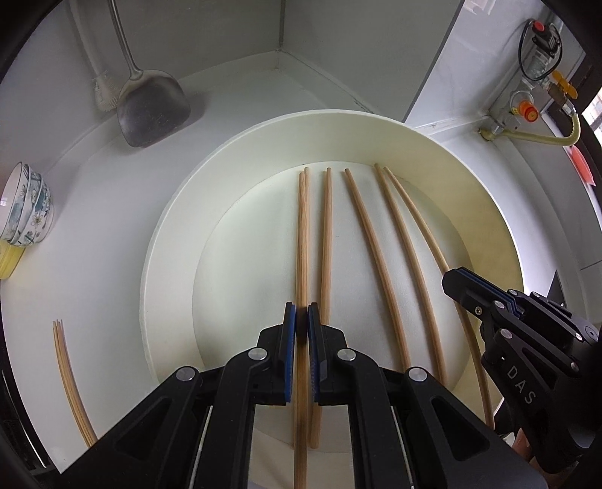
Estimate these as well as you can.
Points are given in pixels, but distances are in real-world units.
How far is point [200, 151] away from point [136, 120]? Roughly 0.099 m
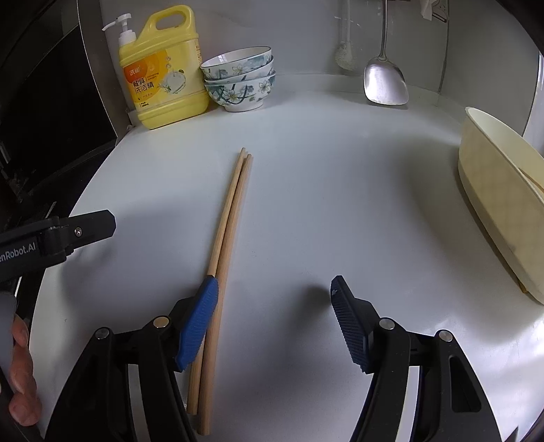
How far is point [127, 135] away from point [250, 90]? Roughly 0.285 m
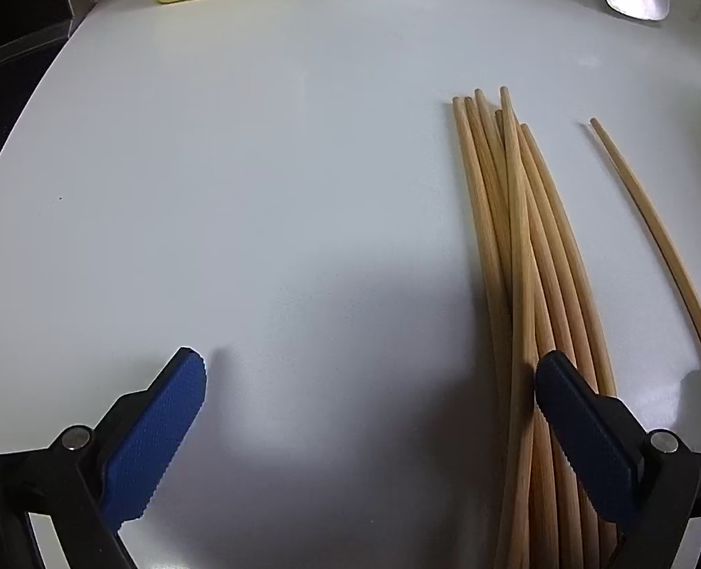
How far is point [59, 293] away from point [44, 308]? Roughly 0.009 m
